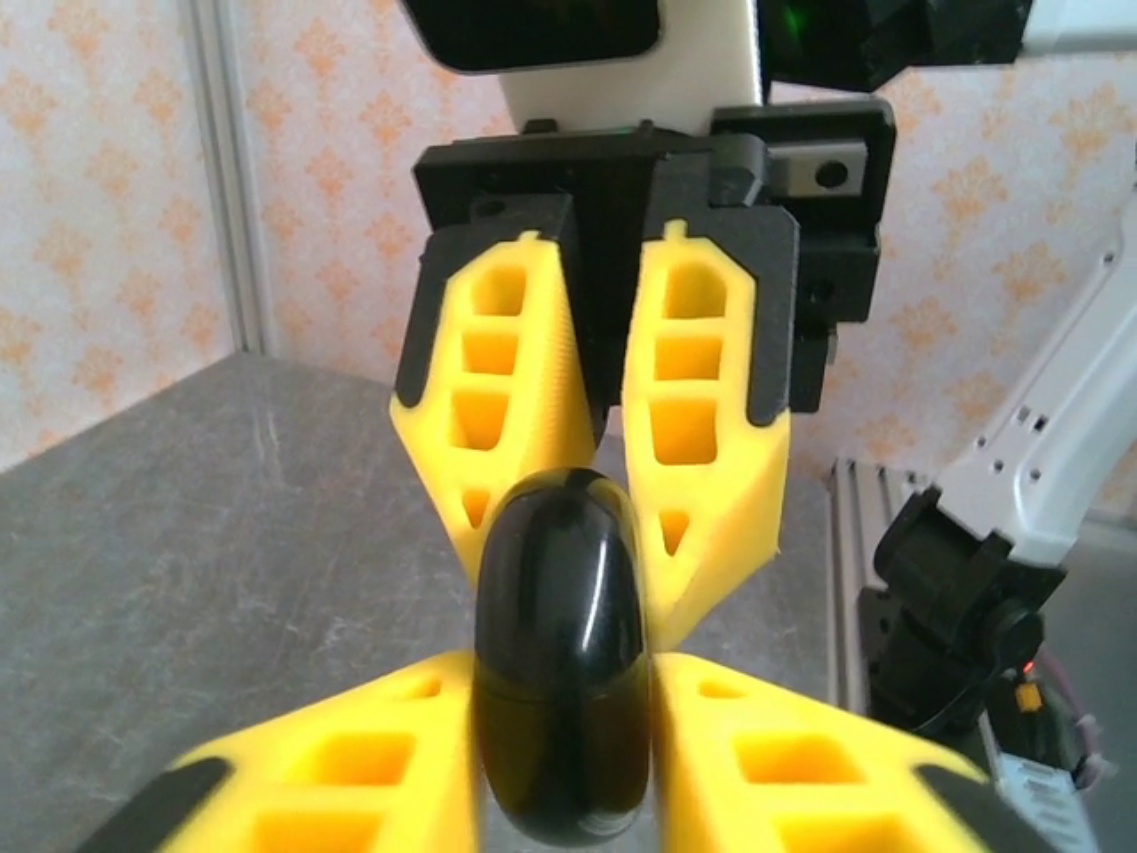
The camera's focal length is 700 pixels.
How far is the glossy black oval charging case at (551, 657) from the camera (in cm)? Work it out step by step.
True span: about 1.9 cm
Endpoints: (477, 657), (647, 657)
Span in the image = 647 - 477 = 170 px
Distance from the camera = focal length * true span / span in the image = 700 * 1.9 / 170 = 7.8 cm
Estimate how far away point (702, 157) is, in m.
0.125
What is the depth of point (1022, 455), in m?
0.364
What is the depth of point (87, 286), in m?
0.682
